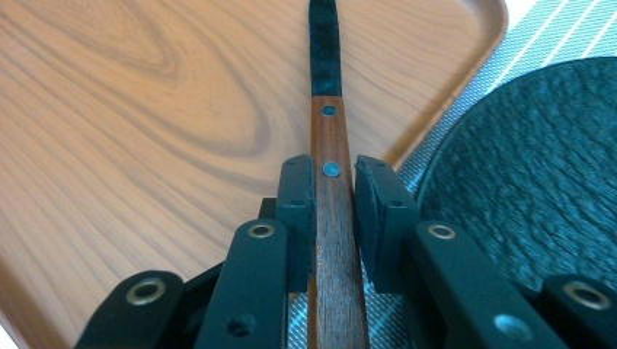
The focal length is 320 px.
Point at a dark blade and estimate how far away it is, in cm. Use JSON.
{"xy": [325, 44], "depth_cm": 15.6}
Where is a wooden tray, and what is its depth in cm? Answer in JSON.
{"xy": [144, 131], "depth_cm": 15.4}
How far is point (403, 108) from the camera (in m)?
0.156
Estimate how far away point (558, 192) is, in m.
0.132
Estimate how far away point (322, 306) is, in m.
0.076
